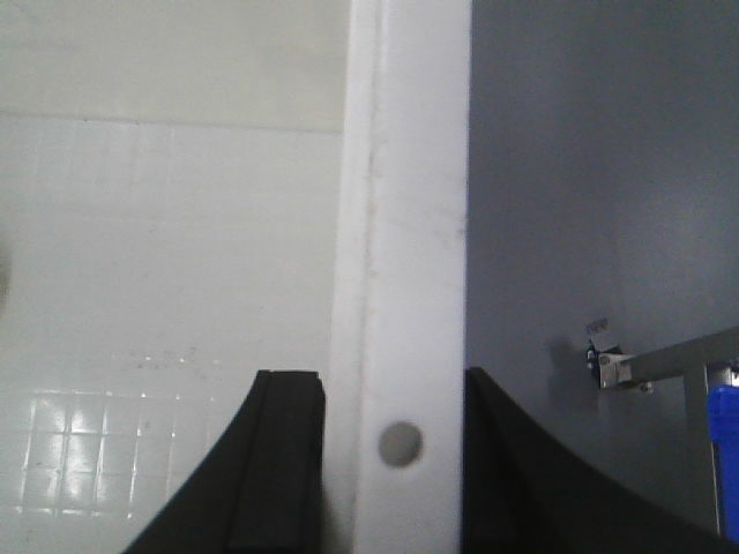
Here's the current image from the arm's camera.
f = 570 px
Operator: In this image, which is closer: the metal bracket at (612, 362) or the spot at (104, 72)?
Robot: spot at (104, 72)
Operator: Need the closer of the spot at (97, 51) and the spot at (119, 394) to the camera.
Robot: spot at (97, 51)
Operator: Find the depth of the spot at (263, 511). I need it in inches. Just the number.
Robot: 2.9
Operator: I want to know how far the spot at (149, 201) is from the camera. I need it in inches. Just the number.
Robot: 12.5
Operator: Estimate depth: the spot at (238, 264). I need it in inches. Just the number.
Robot: 12.4
Operator: distance camera the spot at (236, 322)
I need it in inches. Just the number.
Robot: 12.2
